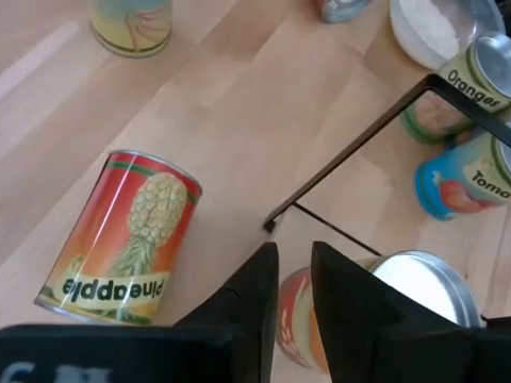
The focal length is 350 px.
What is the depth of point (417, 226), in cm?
34.7
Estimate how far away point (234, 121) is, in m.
0.311
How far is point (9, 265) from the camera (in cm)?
22.6
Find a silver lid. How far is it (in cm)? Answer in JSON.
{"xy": [505, 65], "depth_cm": 30.3}
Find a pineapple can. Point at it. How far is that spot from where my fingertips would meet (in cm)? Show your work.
Where the fingertips would meet: pixel (292, 254), depth ≈ 11.0 cm
Pineapple can: pixel (131, 22), depth ≈ 26.4 cm
Ahead = object depth − fingertip depth = 26.4 − 11.0 = 15.4 cm
Right of the fingertips ≈ -11.0 cm
Down from the fingertips ≈ -15.2 cm
Total distance = √(ahead² + right² + down²) = √(15.4² + (-11.0)² + (-15.2)²) = 24.3 cm
